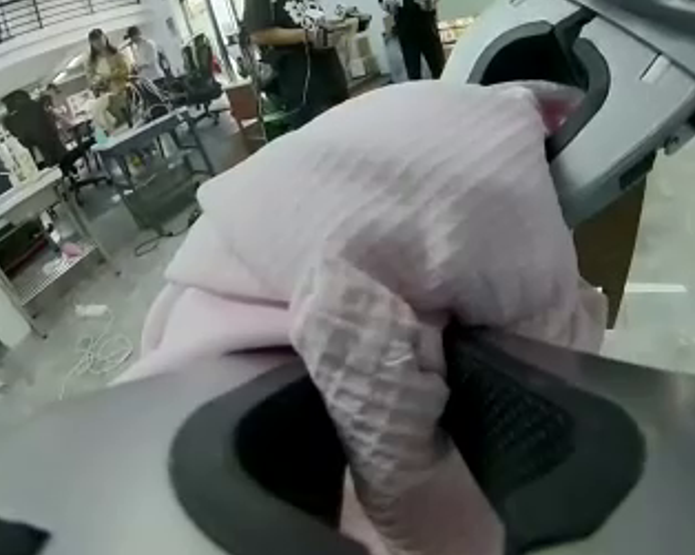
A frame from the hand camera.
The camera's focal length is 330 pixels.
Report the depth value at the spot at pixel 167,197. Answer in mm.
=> Close to 2522 millimeters.
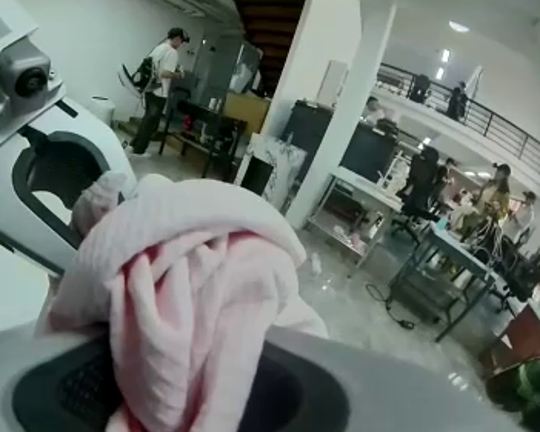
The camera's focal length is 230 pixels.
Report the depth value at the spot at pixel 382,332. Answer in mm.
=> Close to 1758 millimeters.
